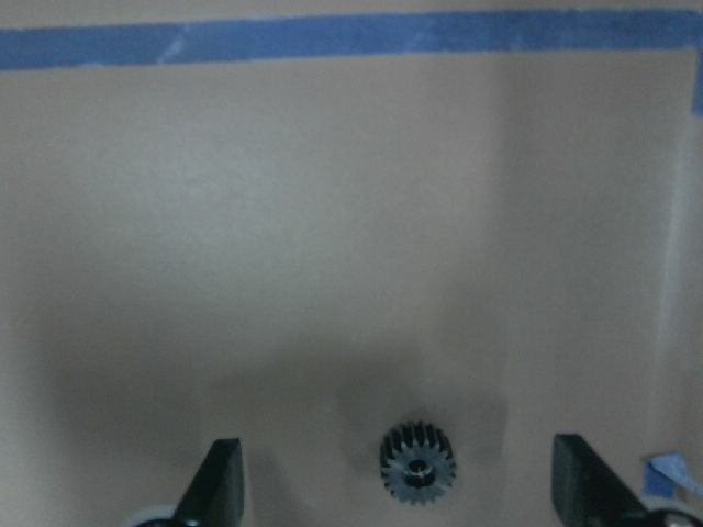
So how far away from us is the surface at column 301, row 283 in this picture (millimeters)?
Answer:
146 millimeters.
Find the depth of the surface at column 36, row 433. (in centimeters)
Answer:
15.6 centimeters.
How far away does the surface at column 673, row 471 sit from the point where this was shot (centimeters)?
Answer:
15.9 centimeters.
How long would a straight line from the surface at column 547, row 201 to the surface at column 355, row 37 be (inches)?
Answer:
2.7 inches.
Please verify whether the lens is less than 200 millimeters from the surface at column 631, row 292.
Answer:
Yep.
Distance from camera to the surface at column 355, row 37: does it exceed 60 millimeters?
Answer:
Yep.
